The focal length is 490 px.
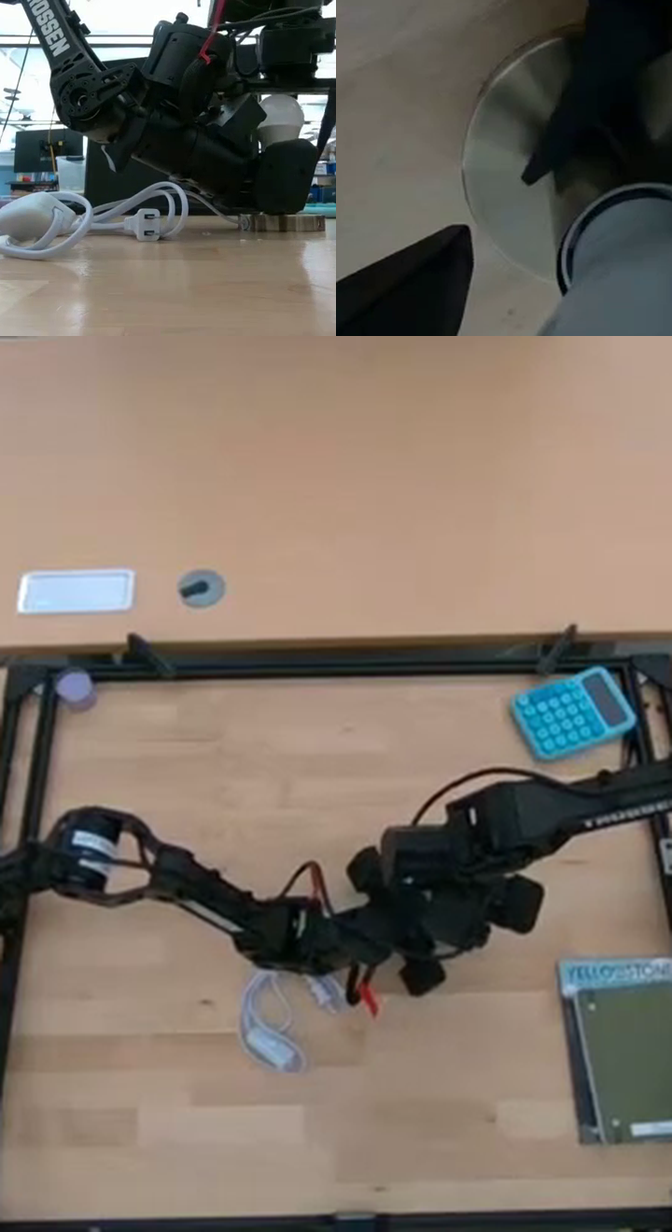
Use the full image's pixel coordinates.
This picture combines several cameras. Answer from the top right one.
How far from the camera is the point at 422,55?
17.6 cm

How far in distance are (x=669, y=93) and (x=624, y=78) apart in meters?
0.055

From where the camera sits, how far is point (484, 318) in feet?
0.690

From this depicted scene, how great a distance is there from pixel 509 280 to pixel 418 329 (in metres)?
0.123

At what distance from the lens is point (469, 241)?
108 mm

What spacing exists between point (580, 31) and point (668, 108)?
4.1 centimetres

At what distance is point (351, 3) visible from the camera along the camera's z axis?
0.558 ft

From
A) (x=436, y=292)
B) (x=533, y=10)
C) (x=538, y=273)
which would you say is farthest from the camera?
(x=538, y=273)

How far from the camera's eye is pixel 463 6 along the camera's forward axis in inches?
6.72

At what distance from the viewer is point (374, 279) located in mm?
82

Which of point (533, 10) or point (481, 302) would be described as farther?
point (481, 302)

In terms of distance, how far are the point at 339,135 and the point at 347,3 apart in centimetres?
4.5

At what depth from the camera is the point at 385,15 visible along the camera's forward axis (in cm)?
17.1

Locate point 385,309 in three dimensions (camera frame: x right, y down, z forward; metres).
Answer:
(-0.017, 0.020, 0.075)

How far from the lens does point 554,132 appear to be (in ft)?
0.474

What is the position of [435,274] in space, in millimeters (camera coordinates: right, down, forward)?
(-12, 19, 90)

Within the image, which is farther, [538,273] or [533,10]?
[538,273]
